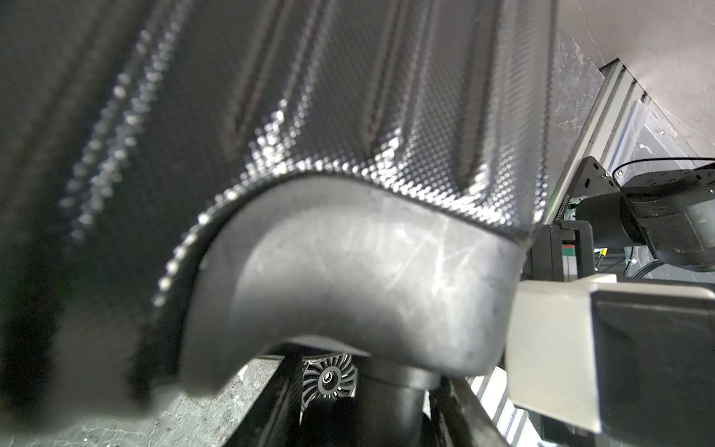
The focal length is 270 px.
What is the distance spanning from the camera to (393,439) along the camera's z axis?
6.3 cm

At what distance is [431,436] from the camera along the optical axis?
0.065m

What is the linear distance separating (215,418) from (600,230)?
0.425 meters

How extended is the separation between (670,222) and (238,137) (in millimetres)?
365

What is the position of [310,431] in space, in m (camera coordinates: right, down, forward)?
(-0.011, 0.047, 0.068)

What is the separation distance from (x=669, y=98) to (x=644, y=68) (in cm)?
6.8

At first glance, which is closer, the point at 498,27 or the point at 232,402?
the point at 498,27

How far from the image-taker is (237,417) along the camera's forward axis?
0.225m

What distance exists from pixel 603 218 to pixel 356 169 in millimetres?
379

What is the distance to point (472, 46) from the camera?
5.5 centimetres

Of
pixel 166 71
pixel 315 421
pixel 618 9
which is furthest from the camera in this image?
pixel 618 9

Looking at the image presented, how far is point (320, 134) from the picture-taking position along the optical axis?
4.8 centimetres

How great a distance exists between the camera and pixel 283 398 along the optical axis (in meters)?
0.066

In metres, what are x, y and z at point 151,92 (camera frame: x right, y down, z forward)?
(-0.033, -0.020, 0.045)

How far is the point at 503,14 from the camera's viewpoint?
0.183 ft

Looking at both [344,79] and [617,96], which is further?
[617,96]

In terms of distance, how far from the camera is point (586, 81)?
1.360ft

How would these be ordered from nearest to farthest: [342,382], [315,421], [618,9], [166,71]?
[166,71] < [315,421] < [342,382] < [618,9]

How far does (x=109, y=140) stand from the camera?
44 millimetres

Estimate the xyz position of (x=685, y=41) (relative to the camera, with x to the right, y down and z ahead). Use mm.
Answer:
(496, -257, 390)

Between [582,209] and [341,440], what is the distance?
0.388 metres
